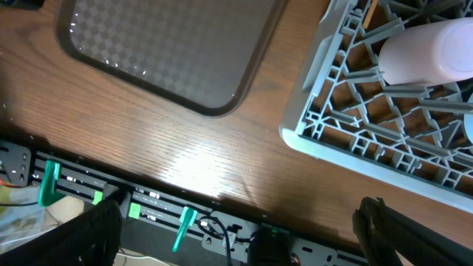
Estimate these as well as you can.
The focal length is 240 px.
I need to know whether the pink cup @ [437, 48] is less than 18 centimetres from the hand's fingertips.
no

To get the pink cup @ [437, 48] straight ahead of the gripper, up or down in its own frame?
up

